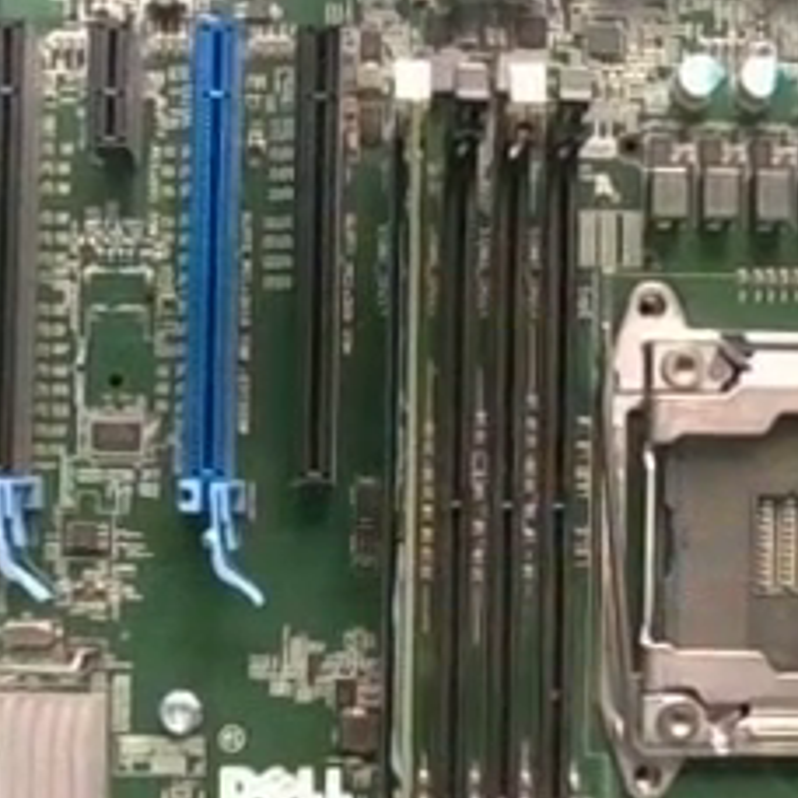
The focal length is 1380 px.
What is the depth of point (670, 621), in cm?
27.6
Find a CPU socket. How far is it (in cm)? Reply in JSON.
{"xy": [778, 526], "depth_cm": 27.7}
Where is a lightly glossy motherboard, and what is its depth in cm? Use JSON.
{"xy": [453, 379], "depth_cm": 27.8}
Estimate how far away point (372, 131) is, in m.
0.280
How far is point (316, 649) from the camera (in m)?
0.277
